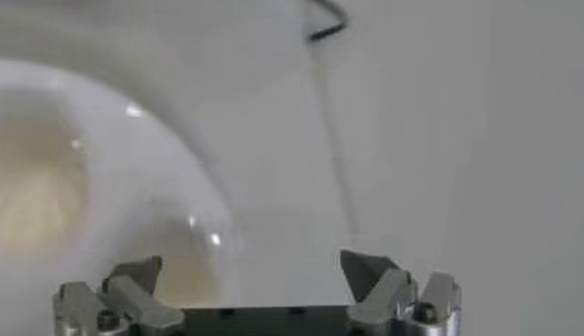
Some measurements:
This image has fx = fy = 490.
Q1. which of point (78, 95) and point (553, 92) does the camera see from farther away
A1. point (553, 92)

